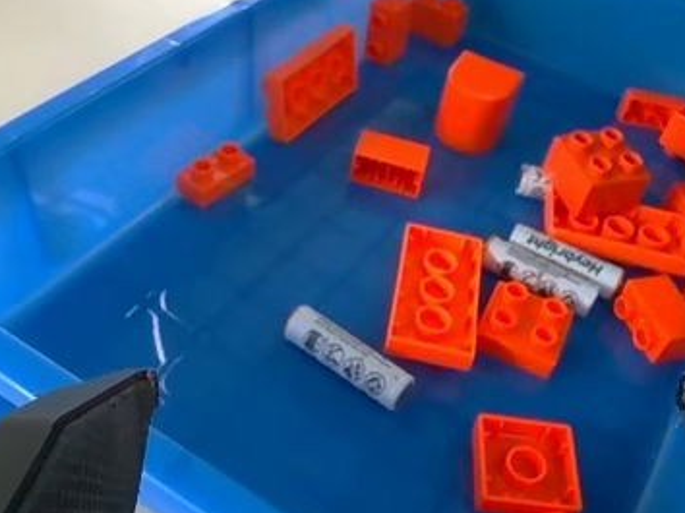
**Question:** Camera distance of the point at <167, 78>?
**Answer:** 0.273 m

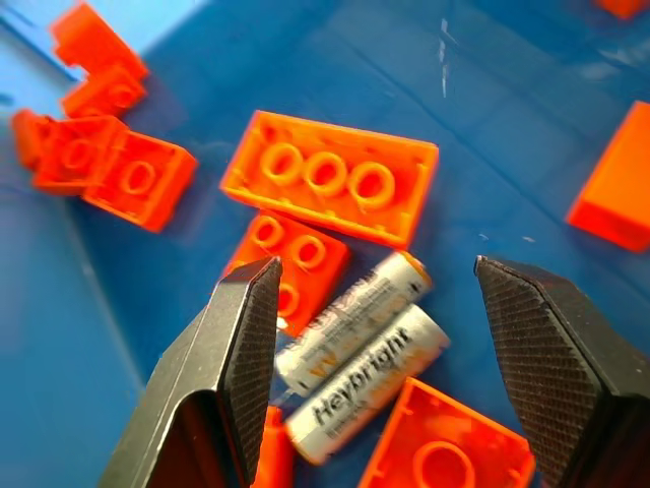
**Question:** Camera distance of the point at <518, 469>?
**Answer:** 0.093 m

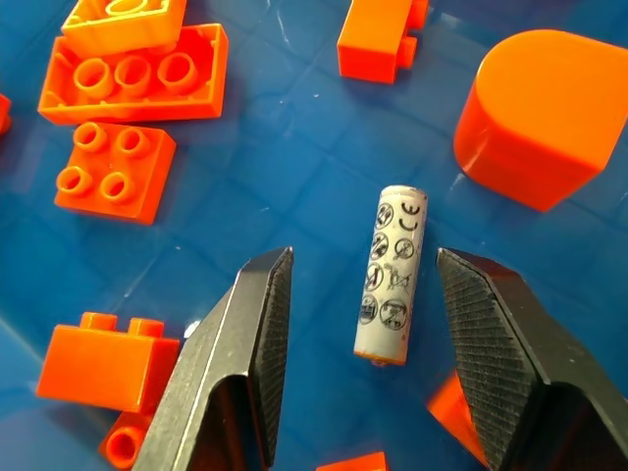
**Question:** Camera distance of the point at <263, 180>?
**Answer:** 0.136 m

